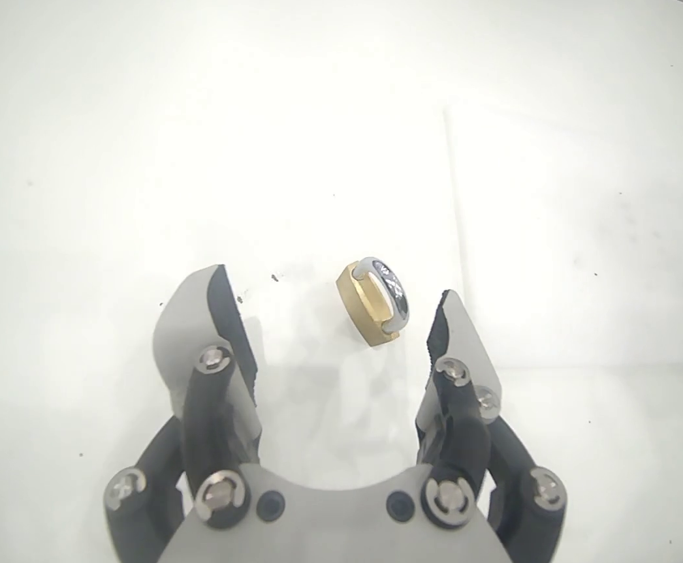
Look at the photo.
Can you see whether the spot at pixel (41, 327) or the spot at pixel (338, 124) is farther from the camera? The spot at pixel (338, 124)
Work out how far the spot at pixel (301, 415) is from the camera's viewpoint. 167mm
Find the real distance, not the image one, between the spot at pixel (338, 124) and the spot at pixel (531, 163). 156mm
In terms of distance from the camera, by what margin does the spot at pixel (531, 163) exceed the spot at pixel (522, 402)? 55mm
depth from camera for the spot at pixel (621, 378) 210mm
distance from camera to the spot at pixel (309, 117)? 221mm
